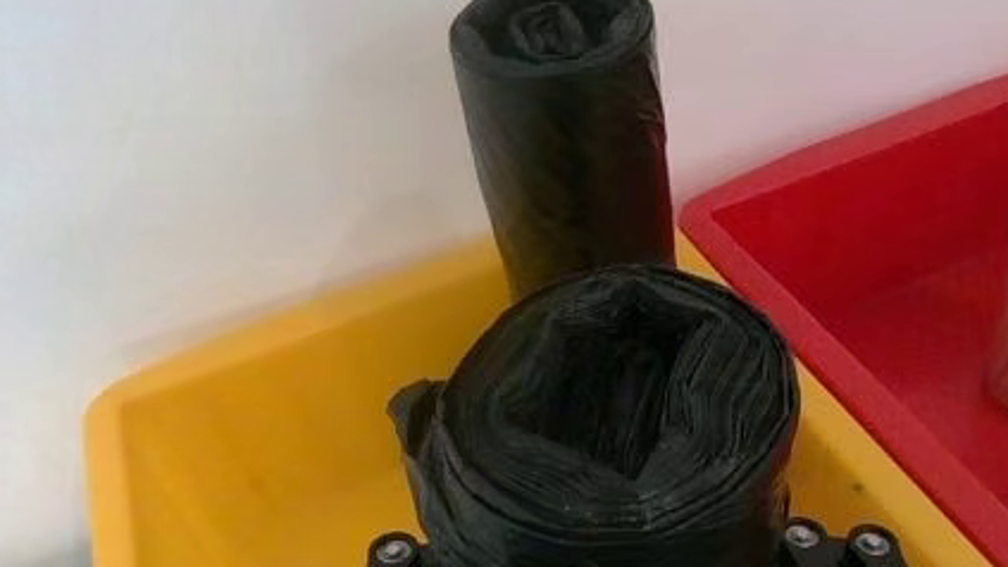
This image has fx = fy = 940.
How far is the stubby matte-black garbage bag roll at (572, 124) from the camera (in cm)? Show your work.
True span ≈ 4.0 cm
Edge pixels: (473, 146), (662, 105)
Apparent span = √((662 − 473)² + (146 − 105)²) = 193 px
Distance = focal length × true span / apparent span = 940 × 4.0 / 193 = 19.5 cm
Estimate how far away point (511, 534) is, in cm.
11.4
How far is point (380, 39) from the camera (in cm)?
24.4
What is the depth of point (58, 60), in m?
0.219
